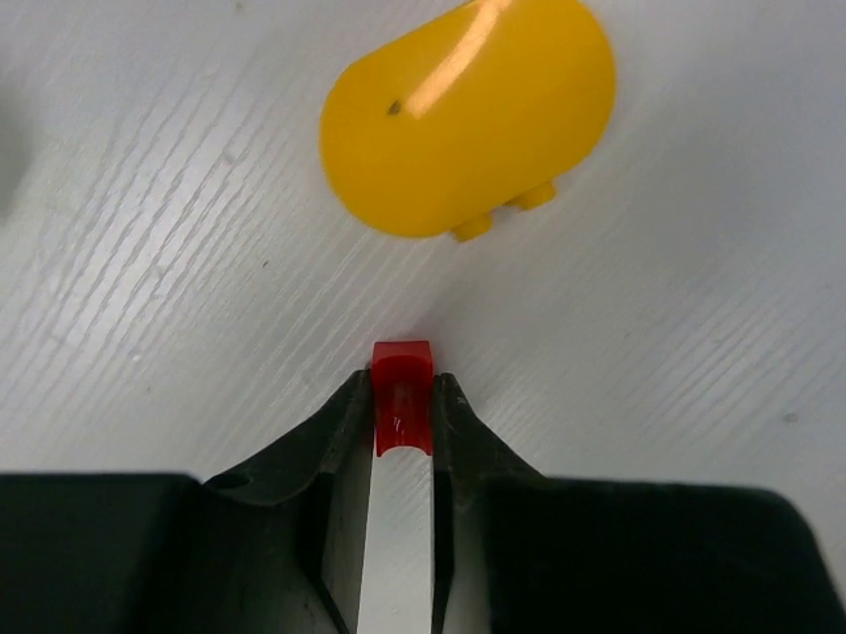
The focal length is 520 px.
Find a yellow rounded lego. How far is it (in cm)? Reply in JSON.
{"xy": [456, 122], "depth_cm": 10.3}
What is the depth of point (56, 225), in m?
0.135
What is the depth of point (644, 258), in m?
0.144
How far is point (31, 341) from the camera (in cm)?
14.2
